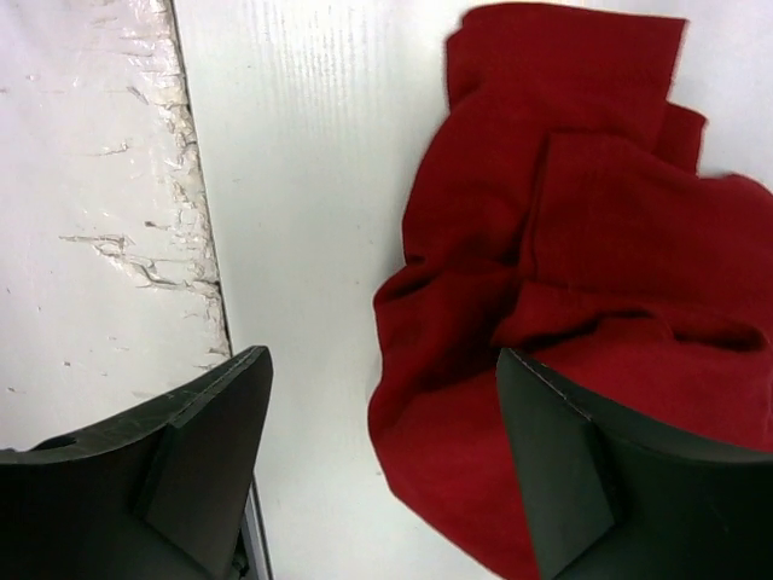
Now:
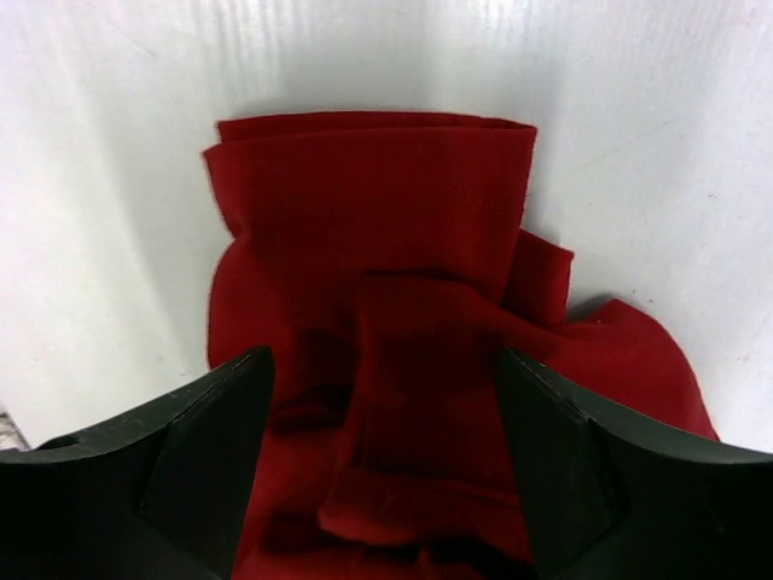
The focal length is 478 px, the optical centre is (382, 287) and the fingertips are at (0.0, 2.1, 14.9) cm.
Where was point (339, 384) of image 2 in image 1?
[514, 230]
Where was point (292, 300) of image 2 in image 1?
[502, 146]
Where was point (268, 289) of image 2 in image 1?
[487, 137]
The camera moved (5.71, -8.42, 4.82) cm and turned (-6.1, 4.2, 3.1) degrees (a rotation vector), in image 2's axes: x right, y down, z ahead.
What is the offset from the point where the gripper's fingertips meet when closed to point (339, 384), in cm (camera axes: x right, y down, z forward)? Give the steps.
In image 1: (514, 230)
Lens distortion: small
Corrected for the turn = (514, 230) rotated by (6.1, -4.2, -3.1) degrees = (474, 173)
Disparity in y = 173 - 384 = -211 px
Pixels from centre = 173 - 287 = -114 px
Depth = (focal length * move down - pixels from centre * move ahead) / disparity = (478 * (-8.42) - (-114) * 4.82) / (-211) = (-4024.76 - (-549.48)) / (-211) = -3475.28 / (-211) = 16.5 cm
Right of the camera = (x - centre x) * depth / focal length = (339 - 382) * 16.5 / 478 = -1.5 cm
Down from the camera = (y - centre y) * depth / focal length = (384 - 287) * 16.5 / 478 = 3.3 cm
Offset = (right, down, depth) - fingertips = (-1.5, 3.3, 16.5) - (0.0, 2.1, 14.9) = (-1.5, 1.2, 1.6) cm
Is that point where the fingertips would close? no
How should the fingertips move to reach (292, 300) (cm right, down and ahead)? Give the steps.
In image 1: (502, 146)
Lens distortion: small
Corrected for the turn = (502, 146) rotated by (6.1, -4.2, -3.1) degrees = (460, 86)
Disparity in y = 86 - 300 = -214 px
Pixels from centre = 86 - 287 = -201 px
Depth = (focal length * move down - pixels from centre * move ahead) / disparity = (478 * (-8.42) - (-201) * 4.82) / (-214) = (-4024.76 - (-968.82)) / (-214) = -3055.94 / (-214) = 14.3 cm
Right of the camera = (x - centre x) * depth / focal length = (292 - 382) * 14.3 / 478 = -2.7 cm
Down from the camera = (y - centre y) * depth / focal length = (300 - 287) * 14.3 / 478 = 0.4 cm
Offset = (right, down, depth) - fingertips = (-2.7, 0.4, 14.3) - (0.0, 2.1, 14.9) = (-2.7, -1.7, -0.6) cm
Is that point where the fingertips would close? maybe
